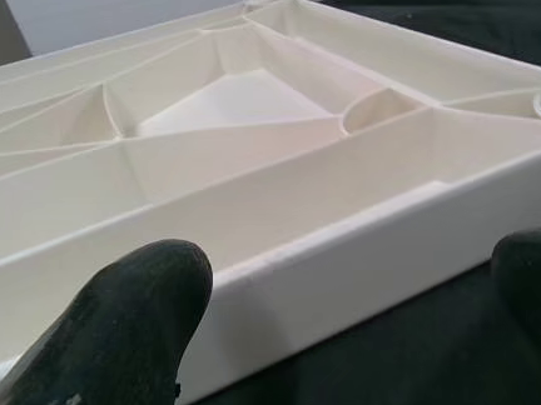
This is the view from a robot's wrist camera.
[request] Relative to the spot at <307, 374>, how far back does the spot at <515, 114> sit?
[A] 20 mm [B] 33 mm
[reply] [B]
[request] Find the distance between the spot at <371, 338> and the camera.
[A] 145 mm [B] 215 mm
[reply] [A]
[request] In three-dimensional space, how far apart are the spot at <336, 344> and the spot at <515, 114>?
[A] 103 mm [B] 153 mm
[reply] [A]
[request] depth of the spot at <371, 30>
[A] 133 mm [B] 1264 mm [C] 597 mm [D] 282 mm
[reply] [D]
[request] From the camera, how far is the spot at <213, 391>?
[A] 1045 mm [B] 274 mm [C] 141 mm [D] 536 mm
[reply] [C]
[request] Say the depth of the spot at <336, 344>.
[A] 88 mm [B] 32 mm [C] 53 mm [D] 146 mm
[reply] [D]
